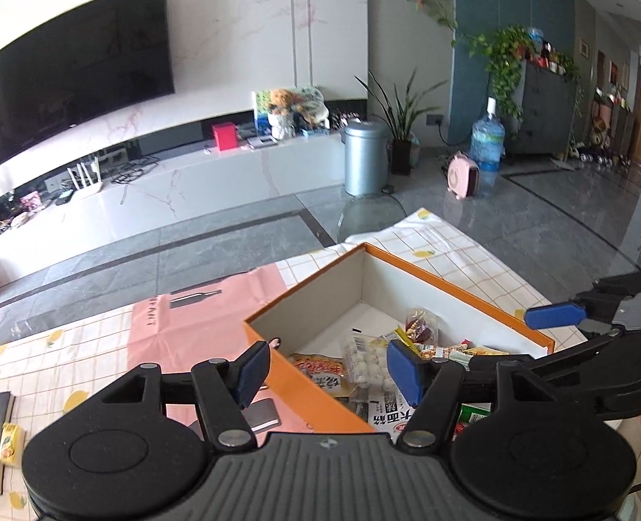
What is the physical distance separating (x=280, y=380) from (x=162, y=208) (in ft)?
4.966

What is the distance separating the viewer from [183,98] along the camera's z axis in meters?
1.471

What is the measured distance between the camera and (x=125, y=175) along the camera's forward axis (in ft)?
4.871

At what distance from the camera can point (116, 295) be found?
3.833 ft

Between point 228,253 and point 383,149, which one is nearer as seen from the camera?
point 228,253

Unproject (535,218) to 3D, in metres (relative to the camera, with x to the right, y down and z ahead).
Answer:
(1.287, -0.268, 1.560)

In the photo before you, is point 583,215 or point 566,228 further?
point 583,215

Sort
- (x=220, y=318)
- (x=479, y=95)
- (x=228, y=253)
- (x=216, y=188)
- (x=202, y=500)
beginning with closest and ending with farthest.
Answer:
(x=202, y=500) < (x=220, y=318) < (x=228, y=253) < (x=216, y=188) < (x=479, y=95)

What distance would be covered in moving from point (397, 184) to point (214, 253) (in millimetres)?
1183

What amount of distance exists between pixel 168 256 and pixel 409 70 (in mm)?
1964

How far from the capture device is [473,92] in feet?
6.940

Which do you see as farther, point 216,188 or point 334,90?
point 334,90

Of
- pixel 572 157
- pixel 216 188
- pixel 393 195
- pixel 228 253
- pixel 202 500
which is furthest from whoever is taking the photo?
pixel 572 157

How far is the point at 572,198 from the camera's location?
1853mm

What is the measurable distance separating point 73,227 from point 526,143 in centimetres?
345.7

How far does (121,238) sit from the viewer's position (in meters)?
1.506

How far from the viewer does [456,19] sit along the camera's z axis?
5.463 feet

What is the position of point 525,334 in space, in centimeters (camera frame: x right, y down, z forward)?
(24.1, 8.5, 30.5)

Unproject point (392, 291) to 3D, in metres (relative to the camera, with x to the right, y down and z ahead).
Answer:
(0.105, 0.046, 0.452)

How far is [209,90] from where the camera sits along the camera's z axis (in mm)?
1512

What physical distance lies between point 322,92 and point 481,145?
4.189 feet

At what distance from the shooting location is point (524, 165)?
2.366m

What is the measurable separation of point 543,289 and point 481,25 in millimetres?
2121
